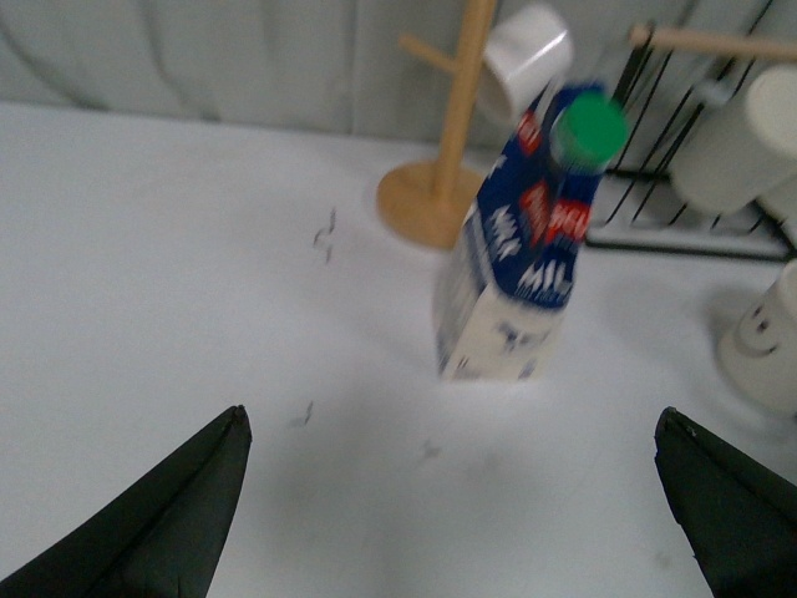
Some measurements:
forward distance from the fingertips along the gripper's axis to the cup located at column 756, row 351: 22 cm
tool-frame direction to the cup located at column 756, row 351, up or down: down
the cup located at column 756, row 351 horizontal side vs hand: right
